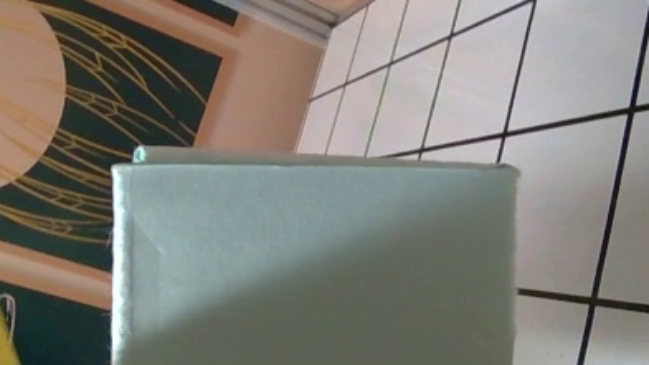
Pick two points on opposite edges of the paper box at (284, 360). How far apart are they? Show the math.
Real size: about 4.0 cm
Edges: (114, 358), (508, 363)
Apparent size = sqrt((508 - 114)^2 + (363 - 358)^2) = 394 px
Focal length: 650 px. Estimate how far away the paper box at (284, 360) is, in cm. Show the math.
Depth = focal length * real size / apparent size = 650 * 4.0 / 394 = 6.6 cm
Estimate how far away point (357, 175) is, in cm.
6.5
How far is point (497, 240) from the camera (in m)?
0.066
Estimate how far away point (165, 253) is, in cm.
6.4
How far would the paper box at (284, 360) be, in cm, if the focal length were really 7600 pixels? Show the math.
Depth = focal length * real size / apparent size = 7600 * 4.0 / 394 = 77.2 cm
